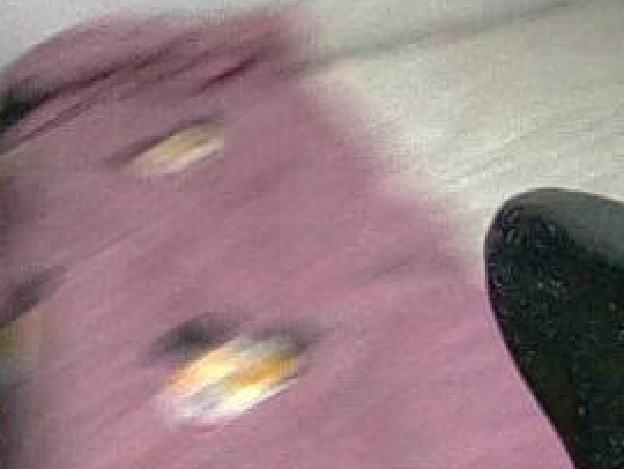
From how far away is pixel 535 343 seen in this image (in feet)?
0.334

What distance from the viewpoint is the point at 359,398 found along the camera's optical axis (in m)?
0.736

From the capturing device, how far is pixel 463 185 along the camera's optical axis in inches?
40.12

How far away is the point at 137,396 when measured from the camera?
75.7 cm

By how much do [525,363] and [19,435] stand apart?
28.41 inches

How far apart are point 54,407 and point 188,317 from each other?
0.143 meters

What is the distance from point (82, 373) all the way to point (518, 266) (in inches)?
28.46

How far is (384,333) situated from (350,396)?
77mm

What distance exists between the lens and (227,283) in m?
0.870

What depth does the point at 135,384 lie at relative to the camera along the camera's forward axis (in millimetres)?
768

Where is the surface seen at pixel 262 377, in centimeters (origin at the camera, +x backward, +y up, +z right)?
(-76.5, -11.3, -4.2)

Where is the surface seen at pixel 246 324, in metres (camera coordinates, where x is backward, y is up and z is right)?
(-0.821, -0.077, -0.059)

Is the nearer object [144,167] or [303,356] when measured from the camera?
[303,356]

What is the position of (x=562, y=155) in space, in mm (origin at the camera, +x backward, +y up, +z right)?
(-1050, 85, 261)

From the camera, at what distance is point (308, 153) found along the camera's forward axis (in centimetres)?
105.0

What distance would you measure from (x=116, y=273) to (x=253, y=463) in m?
0.282

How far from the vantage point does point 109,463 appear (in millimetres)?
695

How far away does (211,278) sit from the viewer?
2.881ft
